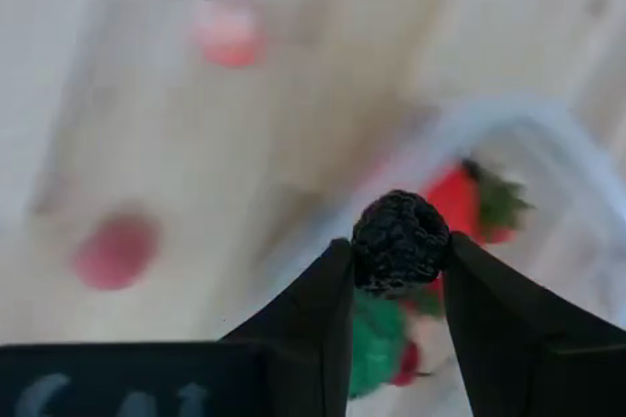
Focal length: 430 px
tcp to the tupperware located at column 593, row 191 along the approach axis, how far
A rough figure will do. Answer in a sentence.

The fingertips would draw level with the tupperware located at column 593, row 191 after a forward move of 14 cm.

Which way, and how far, should the hand shift sideways to be centered on the tupperware located at column 593, row 191? A rough figure will do. Answer in a sentence.

The arm's lateral step to align the jaws with the tupperware located at column 593, row 191 is 13 cm right.

How far must the fingertips go to be at the dark berry located at column 401, row 243? A rough figure will do. Reply in plain English.

Distance from the fingertips to the dark berry located at column 401, row 243: 1 cm.

